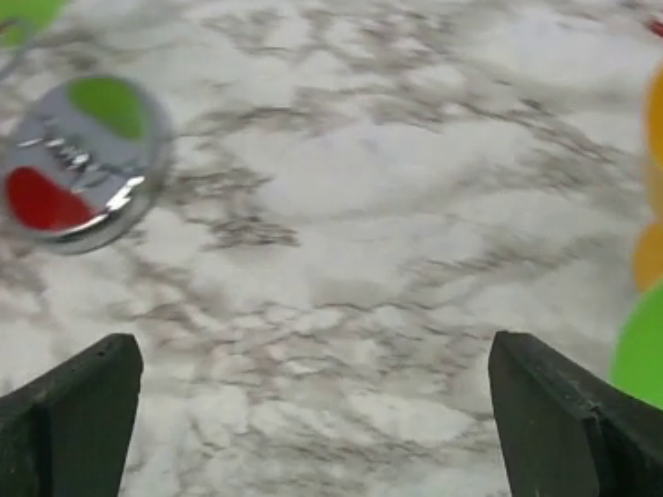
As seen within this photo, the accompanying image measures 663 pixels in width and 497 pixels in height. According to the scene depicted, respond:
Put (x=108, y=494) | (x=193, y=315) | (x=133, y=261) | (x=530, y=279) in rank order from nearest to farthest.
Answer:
(x=108, y=494) → (x=530, y=279) → (x=193, y=315) → (x=133, y=261)

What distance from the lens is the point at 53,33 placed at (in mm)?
631

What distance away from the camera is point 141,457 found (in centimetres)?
46.9

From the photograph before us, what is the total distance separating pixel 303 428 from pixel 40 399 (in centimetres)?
34.7

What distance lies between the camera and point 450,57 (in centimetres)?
49.1

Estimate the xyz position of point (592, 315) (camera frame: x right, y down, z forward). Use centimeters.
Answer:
(14.9, 3.8, 40.4)

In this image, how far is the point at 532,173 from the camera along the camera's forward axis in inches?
17.49

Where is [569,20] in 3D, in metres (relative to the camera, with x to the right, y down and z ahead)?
(0.157, -0.150, 0.470)

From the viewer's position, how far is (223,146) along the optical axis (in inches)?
20.84

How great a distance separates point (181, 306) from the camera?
49.7 centimetres

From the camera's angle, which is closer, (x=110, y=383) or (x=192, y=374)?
(x=110, y=383)

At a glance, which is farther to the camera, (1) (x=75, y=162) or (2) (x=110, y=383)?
(1) (x=75, y=162)

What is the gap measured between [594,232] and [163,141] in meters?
0.318

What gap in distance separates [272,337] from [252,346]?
0.049 ft

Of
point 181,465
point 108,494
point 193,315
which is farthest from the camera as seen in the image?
point 193,315

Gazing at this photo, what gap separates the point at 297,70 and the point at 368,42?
5.6 centimetres

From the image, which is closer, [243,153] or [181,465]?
[181,465]

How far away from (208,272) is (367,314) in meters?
0.120

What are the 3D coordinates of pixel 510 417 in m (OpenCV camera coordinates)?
(0.034, 0.032, 0.133)

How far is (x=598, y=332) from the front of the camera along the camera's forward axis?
401mm

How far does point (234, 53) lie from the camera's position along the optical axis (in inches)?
21.87

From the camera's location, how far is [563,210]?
430 mm

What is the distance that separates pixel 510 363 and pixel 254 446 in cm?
34.0
